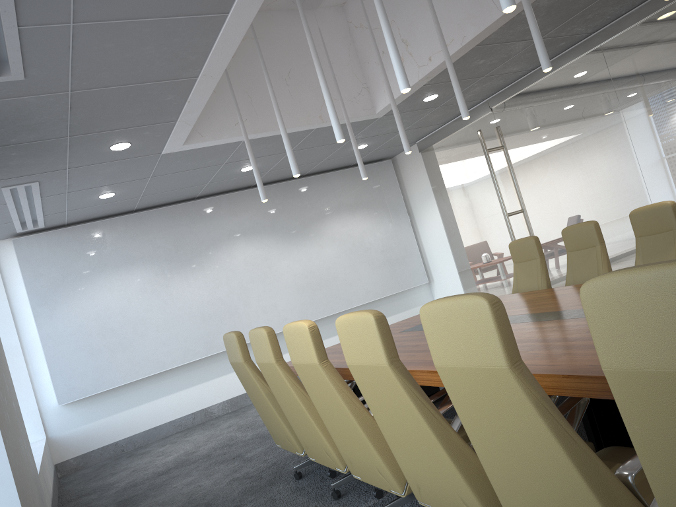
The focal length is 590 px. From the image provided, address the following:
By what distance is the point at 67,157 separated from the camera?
5.81m

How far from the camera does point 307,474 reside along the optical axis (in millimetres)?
5153

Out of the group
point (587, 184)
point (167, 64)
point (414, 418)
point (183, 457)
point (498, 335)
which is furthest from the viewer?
point (587, 184)

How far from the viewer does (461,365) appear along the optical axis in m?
2.16

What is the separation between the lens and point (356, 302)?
10.5 meters

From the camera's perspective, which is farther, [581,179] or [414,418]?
[581,179]

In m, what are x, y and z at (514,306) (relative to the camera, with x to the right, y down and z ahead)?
(1.54, 0.46, 5.11)

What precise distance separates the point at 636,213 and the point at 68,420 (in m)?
7.81

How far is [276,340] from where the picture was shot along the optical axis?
4.12 meters

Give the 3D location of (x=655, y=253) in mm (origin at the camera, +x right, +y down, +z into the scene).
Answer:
(2773, -3, 5117)

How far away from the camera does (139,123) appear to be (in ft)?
18.0

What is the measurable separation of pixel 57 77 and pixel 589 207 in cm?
648

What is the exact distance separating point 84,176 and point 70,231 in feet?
7.84

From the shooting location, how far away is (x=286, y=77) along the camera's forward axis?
7228 millimetres

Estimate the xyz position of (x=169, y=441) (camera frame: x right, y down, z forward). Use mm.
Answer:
(-2460, 2739, 8537)

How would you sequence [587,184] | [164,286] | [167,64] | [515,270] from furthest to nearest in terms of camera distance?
[164,286] → [587,184] → [515,270] → [167,64]

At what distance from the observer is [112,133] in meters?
5.54

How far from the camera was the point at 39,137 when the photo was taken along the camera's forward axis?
5098mm

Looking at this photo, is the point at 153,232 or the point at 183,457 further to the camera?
the point at 153,232

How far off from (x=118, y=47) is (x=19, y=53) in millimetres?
608

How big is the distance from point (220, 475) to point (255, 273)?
4284 millimetres

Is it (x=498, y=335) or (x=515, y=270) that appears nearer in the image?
(x=498, y=335)

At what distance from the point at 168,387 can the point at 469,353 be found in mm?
7852
